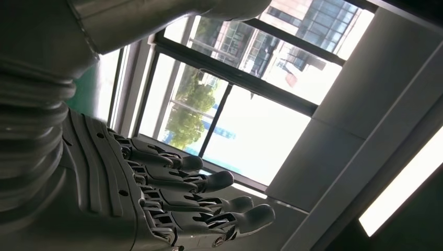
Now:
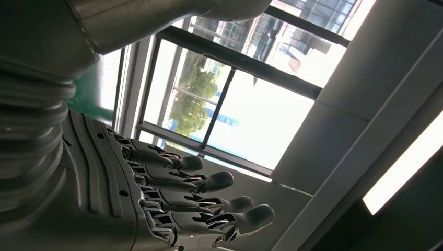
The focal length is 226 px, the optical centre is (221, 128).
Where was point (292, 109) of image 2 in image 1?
[288, 125]
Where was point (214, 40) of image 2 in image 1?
[212, 55]
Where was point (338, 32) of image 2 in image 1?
[333, 51]
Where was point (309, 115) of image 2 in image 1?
[305, 132]
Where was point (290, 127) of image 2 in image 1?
[286, 143]
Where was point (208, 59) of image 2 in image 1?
[205, 73]
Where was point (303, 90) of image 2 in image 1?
[299, 106]
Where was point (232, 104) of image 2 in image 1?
[229, 117]
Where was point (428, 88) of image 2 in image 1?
[422, 107]
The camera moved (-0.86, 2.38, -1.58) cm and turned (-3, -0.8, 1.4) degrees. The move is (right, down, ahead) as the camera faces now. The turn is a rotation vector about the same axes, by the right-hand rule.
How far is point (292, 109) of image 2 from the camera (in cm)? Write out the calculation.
Same point in image 1: (288, 125)
Lens distortion: small
With the camera's turn undone = (288, 125) rotated by (3, 0.8, -1.4) degrees = (291, 111)
Disparity in y = 111 - 109 = 2 px, too small to triangulate
Estimated depth ≈ 280.3 cm
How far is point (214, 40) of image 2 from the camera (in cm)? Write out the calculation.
Same point in image 1: (212, 55)
Lens distortion: small
With the camera's turn undone = (212, 55) rotated by (3, 0.8, -1.4) degrees = (213, 42)
Disparity in y = 42 - 40 = 2 px, too small to triangulate
Estimated depth ≈ 267.2 cm
